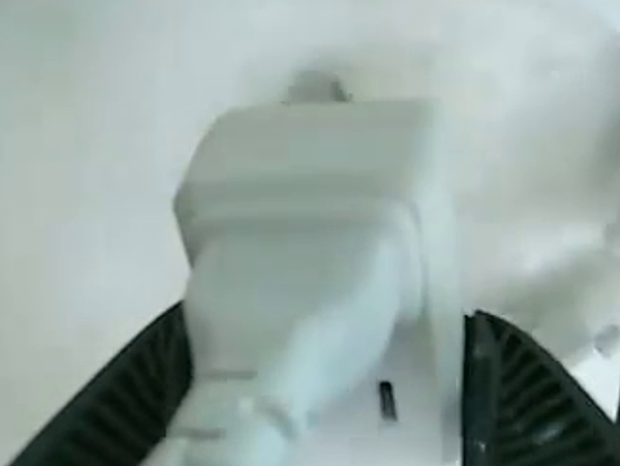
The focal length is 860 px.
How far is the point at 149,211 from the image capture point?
20.3 centimetres

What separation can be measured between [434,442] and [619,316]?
115mm

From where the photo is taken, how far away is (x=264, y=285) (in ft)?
0.32

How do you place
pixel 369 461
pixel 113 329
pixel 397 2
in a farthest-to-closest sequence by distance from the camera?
pixel 113 329
pixel 397 2
pixel 369 461

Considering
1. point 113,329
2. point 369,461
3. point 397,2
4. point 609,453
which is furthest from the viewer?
point 113,329

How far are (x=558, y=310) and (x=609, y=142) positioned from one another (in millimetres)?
45

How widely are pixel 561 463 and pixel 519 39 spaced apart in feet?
0.40

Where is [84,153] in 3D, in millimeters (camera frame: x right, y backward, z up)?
(-51, -198, 18)

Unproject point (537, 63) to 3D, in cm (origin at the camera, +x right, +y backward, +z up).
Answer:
(5.2, -19.3, 3.9)

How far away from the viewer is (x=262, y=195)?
0.10 meters

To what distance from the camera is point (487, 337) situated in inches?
4.68

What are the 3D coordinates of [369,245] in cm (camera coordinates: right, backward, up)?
(0.7, -9.8, -0.1)

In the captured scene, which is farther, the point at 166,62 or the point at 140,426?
the point at 166,62

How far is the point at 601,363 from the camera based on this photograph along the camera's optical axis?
22.1cm

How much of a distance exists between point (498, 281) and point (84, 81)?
10.8 centimetres

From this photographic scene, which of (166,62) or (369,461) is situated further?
(166,62)

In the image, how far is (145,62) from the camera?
19.1cm

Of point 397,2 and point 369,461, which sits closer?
point 369,461

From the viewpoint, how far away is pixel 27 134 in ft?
0.64

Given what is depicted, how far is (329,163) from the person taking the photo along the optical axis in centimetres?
10.4

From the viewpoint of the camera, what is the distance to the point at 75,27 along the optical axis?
0.19 metres

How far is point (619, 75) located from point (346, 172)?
11.8cm
